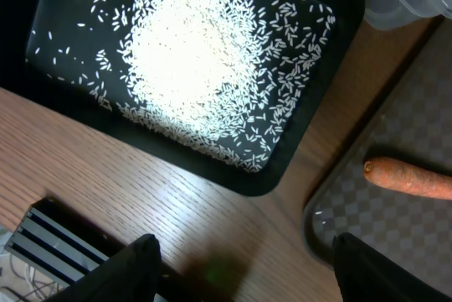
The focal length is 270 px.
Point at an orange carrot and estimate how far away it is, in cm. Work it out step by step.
Position in the image: (395, 175)
Edge pixels: (425, 196), (431, 172)
Size in the image = √((431 - 425)² + (196 - 172)²) = 25 px
Real size ≈ 2.3 cm
Depth = focal length × real size / size in the image = 270 × 2.3 / 25 = 24.8 cm
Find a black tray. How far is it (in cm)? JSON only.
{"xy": [4, 16], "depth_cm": 22.2}
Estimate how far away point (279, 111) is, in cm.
25.5
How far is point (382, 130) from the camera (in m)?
0.26
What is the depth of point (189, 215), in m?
0.28
